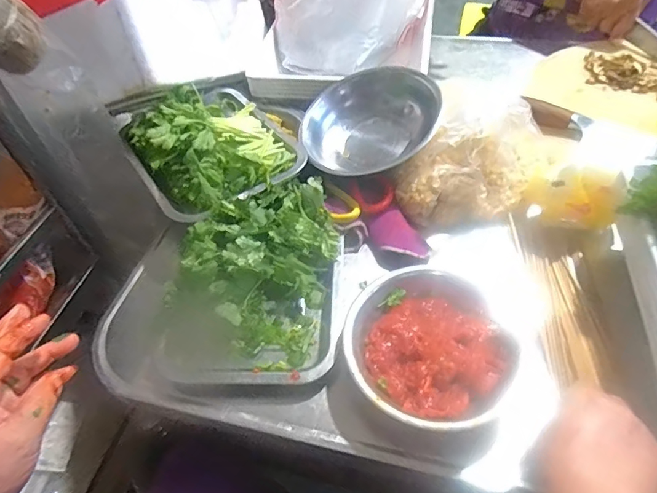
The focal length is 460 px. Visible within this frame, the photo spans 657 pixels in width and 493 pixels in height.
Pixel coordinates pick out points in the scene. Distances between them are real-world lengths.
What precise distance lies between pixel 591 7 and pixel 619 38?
7.0cm

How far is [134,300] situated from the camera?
21.00 inches

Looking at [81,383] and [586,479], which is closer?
[586,479]

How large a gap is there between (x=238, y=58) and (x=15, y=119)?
36.4 centimetres

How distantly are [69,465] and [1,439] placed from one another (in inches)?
19.86

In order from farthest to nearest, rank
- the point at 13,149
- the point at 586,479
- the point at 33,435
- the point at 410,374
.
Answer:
the point at 13,149
the point at 410,374
the point at 33,435
the point at 586,479

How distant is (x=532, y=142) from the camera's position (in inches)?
23.44

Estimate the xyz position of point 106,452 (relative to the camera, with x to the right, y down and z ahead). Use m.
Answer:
(-0.375, 0.349, 0.774)

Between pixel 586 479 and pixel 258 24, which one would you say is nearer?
pixel 586 479

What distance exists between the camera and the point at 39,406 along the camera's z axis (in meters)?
0.337

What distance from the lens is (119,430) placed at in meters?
0.793

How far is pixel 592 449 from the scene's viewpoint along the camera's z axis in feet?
1.001

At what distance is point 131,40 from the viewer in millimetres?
565

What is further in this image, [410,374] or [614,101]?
[614,101]

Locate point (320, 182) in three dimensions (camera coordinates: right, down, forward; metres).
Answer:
(-0.010, -0.079, 0.561)

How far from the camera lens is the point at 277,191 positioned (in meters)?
0.530

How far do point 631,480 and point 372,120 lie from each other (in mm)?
492

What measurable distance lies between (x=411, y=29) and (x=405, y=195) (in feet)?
1.306

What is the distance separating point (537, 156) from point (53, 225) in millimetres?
638

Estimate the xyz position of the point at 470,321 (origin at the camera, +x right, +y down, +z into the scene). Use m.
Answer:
(0.142, 0.075, 0.454)

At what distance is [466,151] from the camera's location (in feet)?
1.735

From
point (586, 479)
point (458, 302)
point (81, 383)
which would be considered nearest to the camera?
point (586, 479)

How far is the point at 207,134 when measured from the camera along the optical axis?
0.556m
